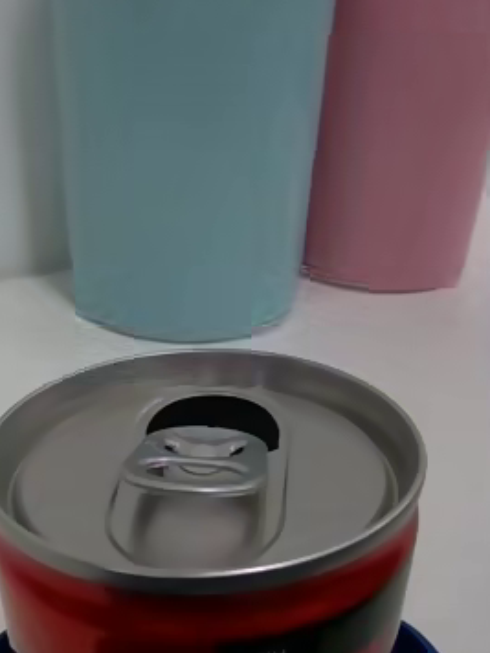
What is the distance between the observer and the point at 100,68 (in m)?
0.374

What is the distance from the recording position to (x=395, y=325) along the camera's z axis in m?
0.473

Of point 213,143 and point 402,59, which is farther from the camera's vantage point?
point 402,59

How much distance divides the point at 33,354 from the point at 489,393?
25.6cm

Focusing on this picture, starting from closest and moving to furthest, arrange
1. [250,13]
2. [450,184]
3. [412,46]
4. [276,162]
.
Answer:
[250,13], [276,162], [412,46], [450,184]

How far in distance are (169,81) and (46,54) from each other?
0.142m

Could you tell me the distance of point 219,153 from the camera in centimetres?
38.7

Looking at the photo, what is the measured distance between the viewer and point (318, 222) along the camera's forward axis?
512 millimetres

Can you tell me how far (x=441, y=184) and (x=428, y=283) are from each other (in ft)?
0.235

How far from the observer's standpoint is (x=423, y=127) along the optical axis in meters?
0.471

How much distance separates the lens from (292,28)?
375 mm

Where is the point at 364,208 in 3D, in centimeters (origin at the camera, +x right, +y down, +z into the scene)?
(8.0, -7.8, 49.5)

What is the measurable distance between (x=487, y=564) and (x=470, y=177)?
0.305m

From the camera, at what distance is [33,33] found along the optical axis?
458 millimetres

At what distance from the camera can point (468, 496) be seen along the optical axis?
31.1 centimetres

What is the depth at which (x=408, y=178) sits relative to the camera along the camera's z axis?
0.484 meters

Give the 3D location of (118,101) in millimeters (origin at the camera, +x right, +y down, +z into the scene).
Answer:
(-65, -114, 377)

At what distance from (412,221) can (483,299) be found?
0.267 ft

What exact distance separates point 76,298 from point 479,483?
273 mm

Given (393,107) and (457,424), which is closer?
(457,424)

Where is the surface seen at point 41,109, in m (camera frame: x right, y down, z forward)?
(-0.133, -0.141, 0.477)

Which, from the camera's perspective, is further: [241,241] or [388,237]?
[388,237]

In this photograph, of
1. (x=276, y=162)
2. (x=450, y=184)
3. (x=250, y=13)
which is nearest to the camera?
(x=250, y=13)
